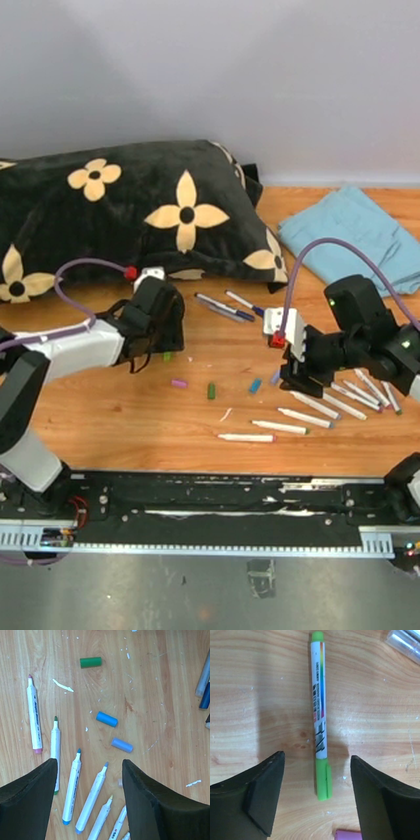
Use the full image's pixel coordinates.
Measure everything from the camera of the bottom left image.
how far left or right do the fingers have to go to be in line with the pale blue cap at 121,745
Answer in cm. A rough figure will do. Write numbers in words.

Right by four centimetres.

How far off is the dark green cap at 90,661 from the hand's fingertips, in cm? A rough figure will do. Write numbers in words.

Nineteen centimetres.

Suppose you drive the end effector forward by 20 centimetres. Would you still come up short of the pale blue cap at 121,745?

No.

